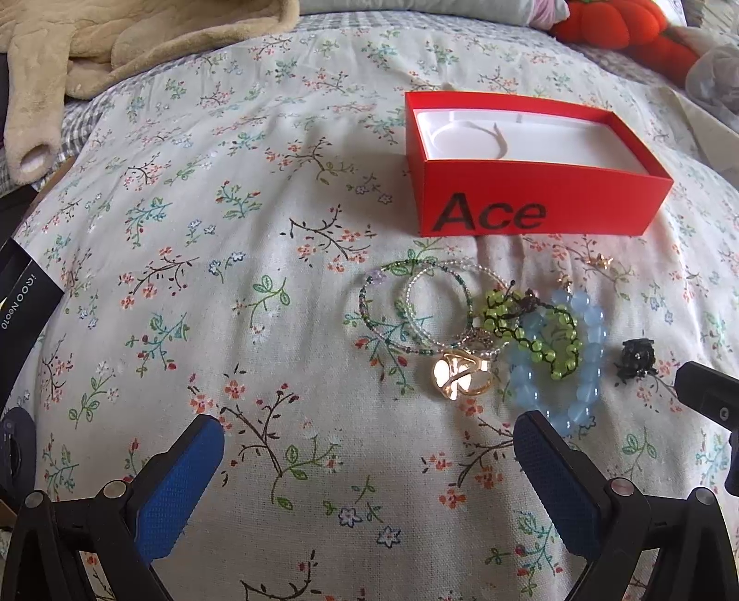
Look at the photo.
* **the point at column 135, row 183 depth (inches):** 9.8
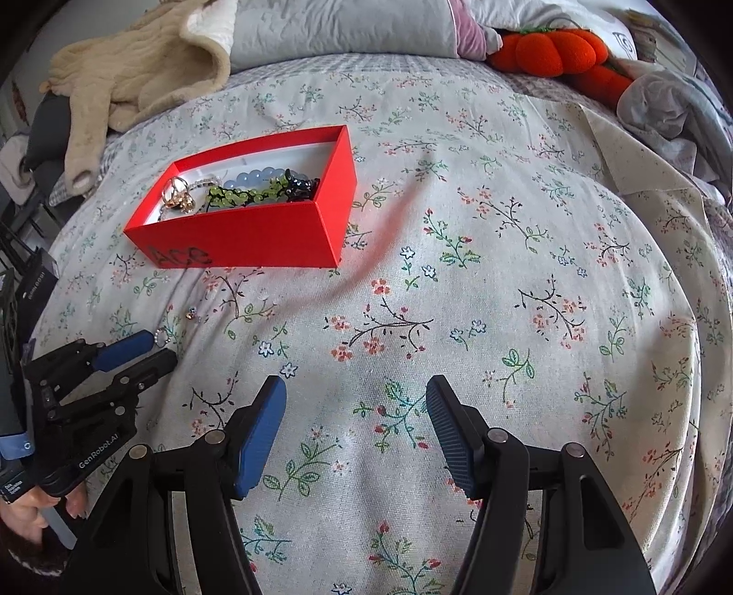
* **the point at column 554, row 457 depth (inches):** 2.5
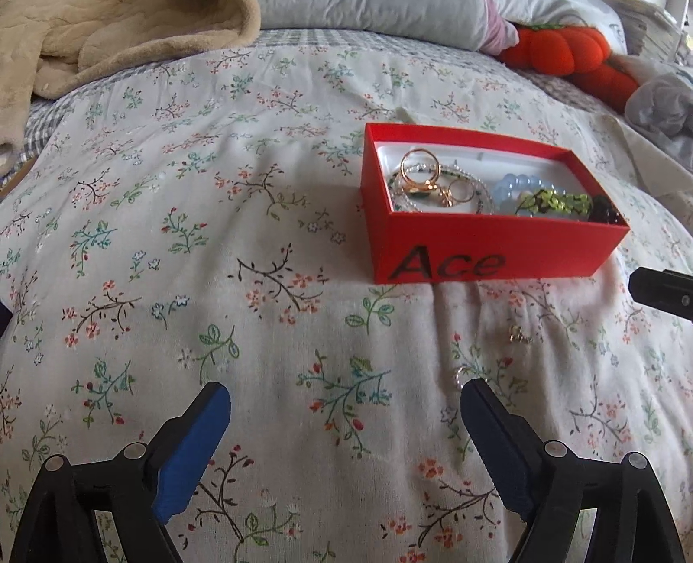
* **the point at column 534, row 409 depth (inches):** 5.6
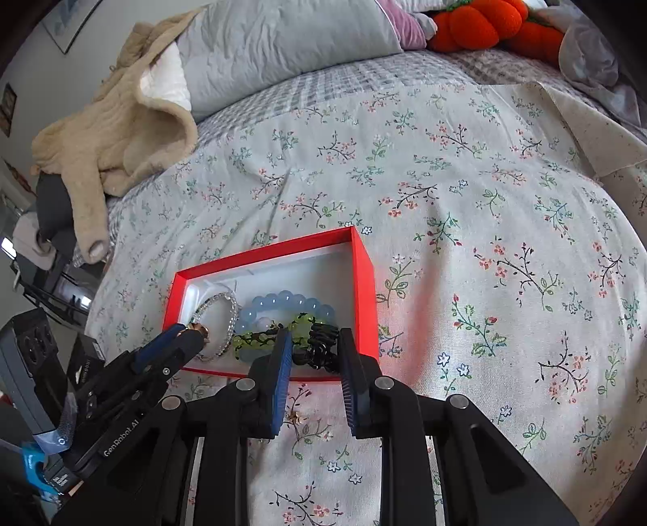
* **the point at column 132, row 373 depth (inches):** 5.9
